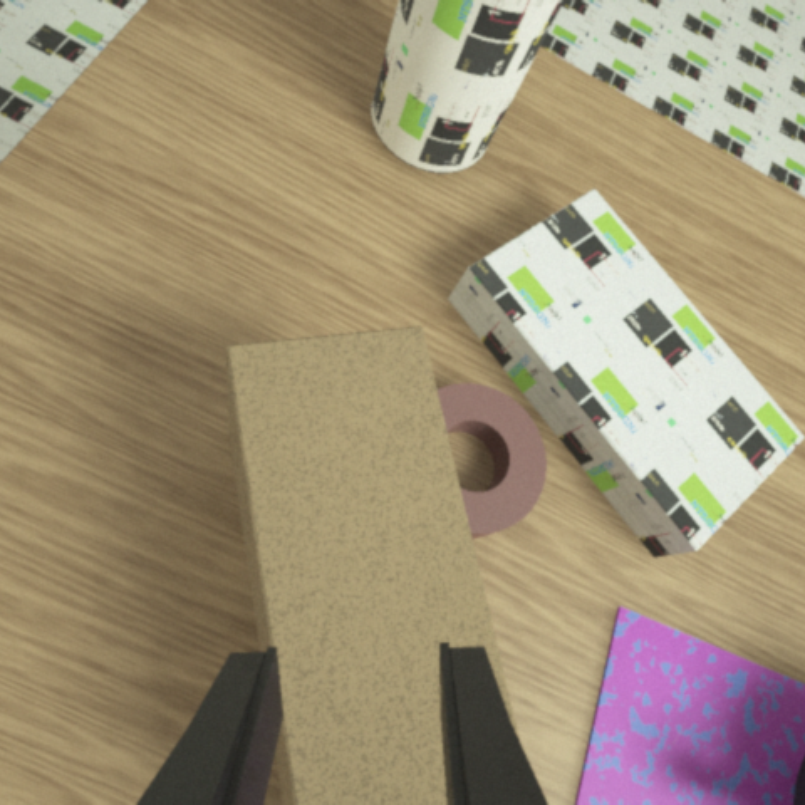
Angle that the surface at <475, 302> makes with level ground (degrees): 90
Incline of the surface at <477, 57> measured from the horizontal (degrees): 90
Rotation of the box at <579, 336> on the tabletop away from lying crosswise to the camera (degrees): 51
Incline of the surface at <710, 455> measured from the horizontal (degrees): 0
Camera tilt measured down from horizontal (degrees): 67
